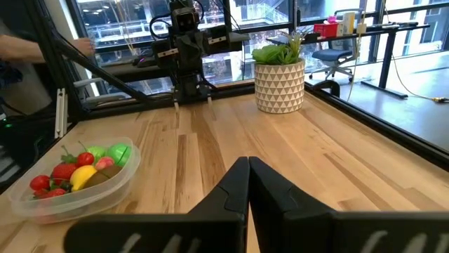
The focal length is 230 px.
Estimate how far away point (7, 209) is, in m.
0.367
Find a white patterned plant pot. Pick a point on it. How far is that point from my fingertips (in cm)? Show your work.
Where the fingertips would meet: at (250, 167), depth ≈ 10.9 cm
White patterned plant pot: at (279, 79), depth ≈ 56.4 cm
Forward = object depth − fingertip depth = 56.4 − 10.9 = 45.5 cm
Right of the fingertips ≈ 11.5 cm
Down from the fingertips ≈ -13.8 cm
Total distance = √(forward² + right² + down²) = √(45.5² + 11.5² + (-13.8)²) = 48.9 cm
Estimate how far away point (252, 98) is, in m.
0.753
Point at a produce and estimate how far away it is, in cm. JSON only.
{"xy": [85, 171], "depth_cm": 35.4}
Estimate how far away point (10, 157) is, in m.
0.536
